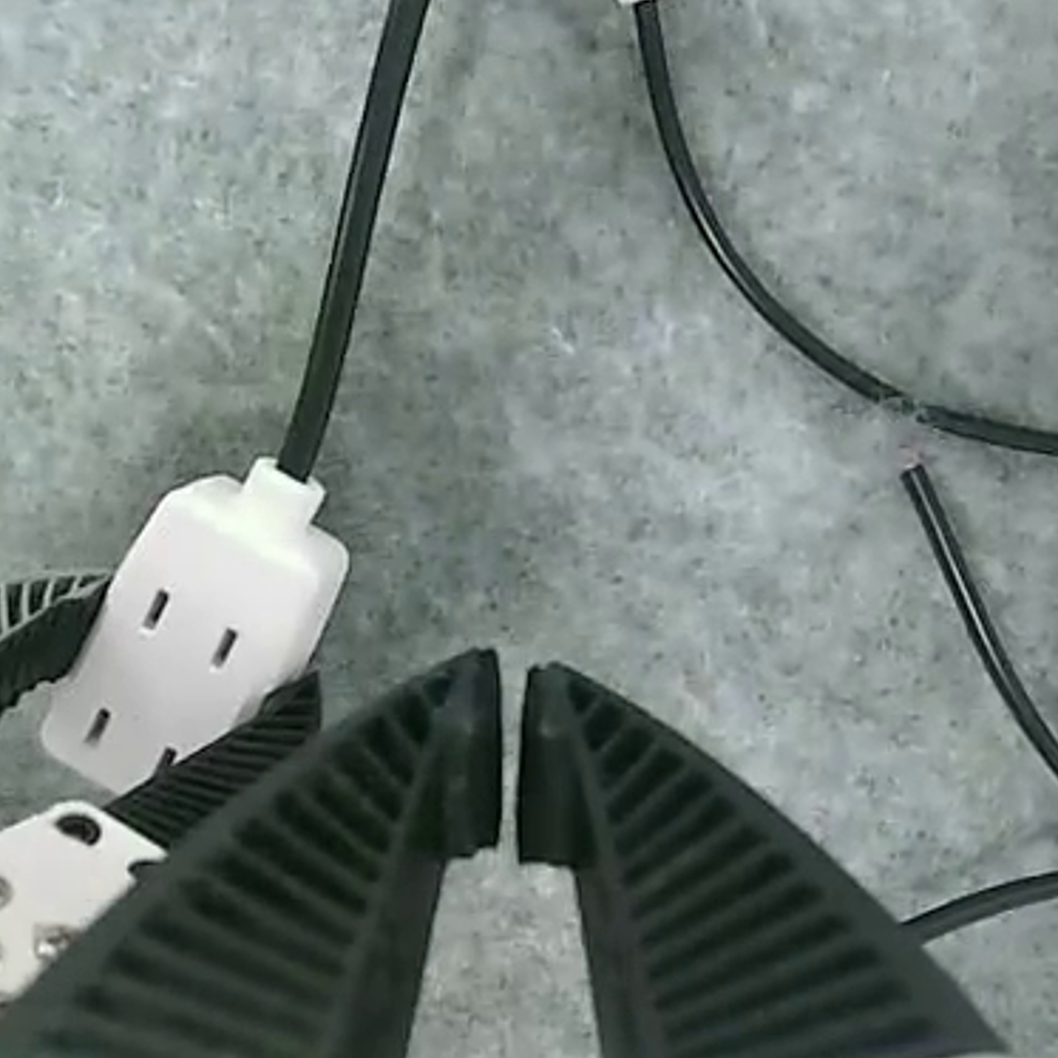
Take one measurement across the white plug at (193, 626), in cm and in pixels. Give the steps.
Physical size: about 3.2 cm
Opposite edges: (111, 584), (293, 677)
Size in the image = sqrt((293 - 111)^2 + (677 - 584)^2) = 204 px
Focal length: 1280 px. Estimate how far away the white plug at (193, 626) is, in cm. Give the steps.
Depth = focal length * physical size / size in the image = 1280 * 3.2 / 204 = 20.1 cm
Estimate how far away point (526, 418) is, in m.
0.218
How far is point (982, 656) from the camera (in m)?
0.219
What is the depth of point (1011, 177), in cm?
20.9
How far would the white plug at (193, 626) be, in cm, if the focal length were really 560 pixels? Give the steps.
Depth = focal length * physical size / size in the image = 560 * 3.2 / 204 = 8.8 cm
